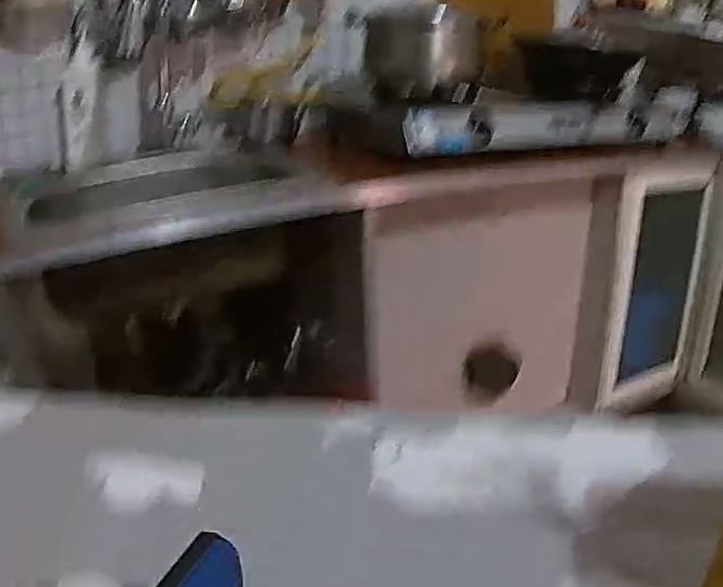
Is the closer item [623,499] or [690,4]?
[623,499]

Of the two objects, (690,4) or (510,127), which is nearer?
(510,127)

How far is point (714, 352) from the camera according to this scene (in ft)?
4.981

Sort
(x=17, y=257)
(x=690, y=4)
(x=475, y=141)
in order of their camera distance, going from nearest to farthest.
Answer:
1. (x=17, y=257)
2. (x=475, y=141)
3. (x=690, y=4)

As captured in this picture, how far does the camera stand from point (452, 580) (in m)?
0.299

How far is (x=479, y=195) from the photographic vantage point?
1.157 metres

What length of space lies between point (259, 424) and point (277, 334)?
101.2 centimetres

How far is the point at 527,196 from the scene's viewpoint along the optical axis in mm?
1216

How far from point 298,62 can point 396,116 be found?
1.420 feet

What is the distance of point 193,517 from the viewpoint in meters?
0.346

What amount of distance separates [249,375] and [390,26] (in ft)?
2.623

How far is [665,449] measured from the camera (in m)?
0.369

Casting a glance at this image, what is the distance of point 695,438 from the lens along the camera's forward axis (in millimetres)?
379

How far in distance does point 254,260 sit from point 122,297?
22.1 cm

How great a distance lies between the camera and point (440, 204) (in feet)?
3.688

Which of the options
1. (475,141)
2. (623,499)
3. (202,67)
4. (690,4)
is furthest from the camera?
(690,4)

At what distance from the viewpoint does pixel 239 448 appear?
40.2cm

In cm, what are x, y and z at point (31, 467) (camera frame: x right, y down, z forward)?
(-21.6, 10.2, 37.8)

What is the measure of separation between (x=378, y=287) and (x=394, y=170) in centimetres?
19.6

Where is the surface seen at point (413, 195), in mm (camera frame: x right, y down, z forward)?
(79, -154, 1032)

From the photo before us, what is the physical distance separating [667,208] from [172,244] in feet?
3.395

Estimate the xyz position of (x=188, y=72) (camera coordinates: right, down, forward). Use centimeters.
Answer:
(-37.6, -45.9, 131.4)

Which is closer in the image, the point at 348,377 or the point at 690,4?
the point at 348,377
